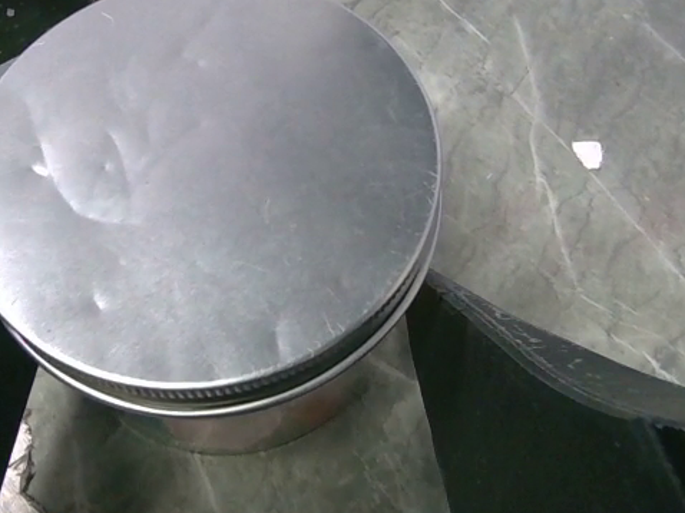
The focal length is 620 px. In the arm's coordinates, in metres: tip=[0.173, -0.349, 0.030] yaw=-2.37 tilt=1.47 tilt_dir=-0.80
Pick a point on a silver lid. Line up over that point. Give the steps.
Silver lid: pixel (199, 188)
Where the gripper would land: (225, 278)
Error right in the image ≈ 0.001 m
Error up in the image ≈ -0.009 m (measured parallel to the ground, though from here the point appears above the landing spot)
Image right, in the arm's axes = (cos(yaw), sin(yaw)) = (cos(-2.37), sin(-2.37)) = (-0.717, -0.697)
Image up, in the arm's axes = (-sin(yaw), cos(yaw)) = (0.697, -0.717)
Move = error right × image right + error up × image up = 0.001 × (-0.717, -0.697) + (-0.009) × (0.697, -0.717) = (-0.007, 0.006) m
Target = tip + move = (0.173, -0.349) + (-0.007, 0.006) = (0.166, -0.343) m
Length of the move = √((-0.007)² + 0.006²) = 0.009 m
Lined up to begin with (within 0.02 m)? 0.009 < 0.02, so yes
